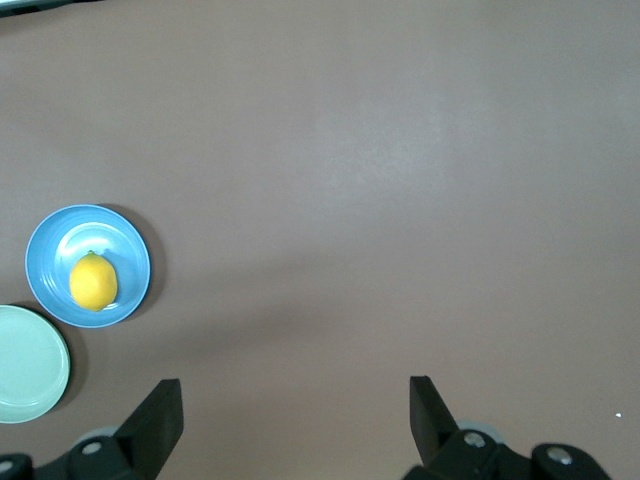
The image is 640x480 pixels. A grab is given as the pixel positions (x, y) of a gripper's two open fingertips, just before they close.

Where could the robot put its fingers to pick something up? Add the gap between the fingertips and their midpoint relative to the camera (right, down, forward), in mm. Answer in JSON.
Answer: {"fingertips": [[69, 269], [124, 281]], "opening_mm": 88, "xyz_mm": [-351, 53, 599]}

